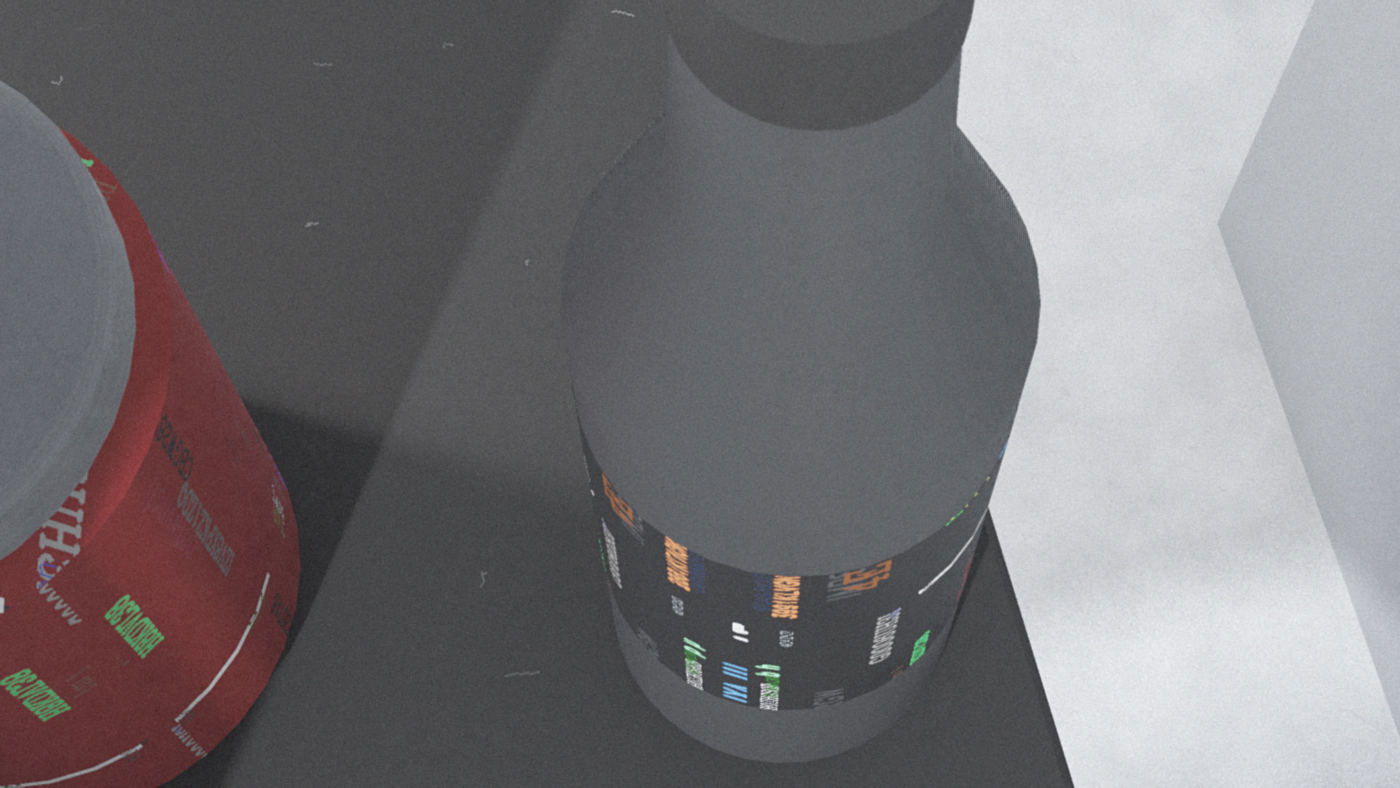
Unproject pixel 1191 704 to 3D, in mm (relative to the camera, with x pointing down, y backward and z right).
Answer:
(157, -1264, 248)

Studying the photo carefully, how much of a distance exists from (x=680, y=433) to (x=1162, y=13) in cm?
115.5

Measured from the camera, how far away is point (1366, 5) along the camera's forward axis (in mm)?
1066

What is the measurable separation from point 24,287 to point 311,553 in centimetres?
13.3

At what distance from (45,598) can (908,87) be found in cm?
15.6

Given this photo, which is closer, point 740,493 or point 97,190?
point 740,493

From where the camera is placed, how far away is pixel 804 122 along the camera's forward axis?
0.235 meters

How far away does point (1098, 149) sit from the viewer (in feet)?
4.501

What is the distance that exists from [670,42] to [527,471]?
211 millimetres

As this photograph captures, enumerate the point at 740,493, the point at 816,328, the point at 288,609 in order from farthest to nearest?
1. the point at 288,609
2. the point at 740,493
3. the point at 816,328

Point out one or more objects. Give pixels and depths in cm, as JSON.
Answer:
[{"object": "bottle", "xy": [796, 367], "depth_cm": 28.0}]

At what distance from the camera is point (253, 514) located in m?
0.397

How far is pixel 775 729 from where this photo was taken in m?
0.408

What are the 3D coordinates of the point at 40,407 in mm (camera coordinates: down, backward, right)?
(2, -316, -83)

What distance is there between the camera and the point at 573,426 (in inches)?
17.87

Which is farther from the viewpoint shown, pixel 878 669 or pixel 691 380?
pixel 878 669

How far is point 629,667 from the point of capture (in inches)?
17.15

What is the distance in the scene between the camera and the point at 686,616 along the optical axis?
1.174 ft
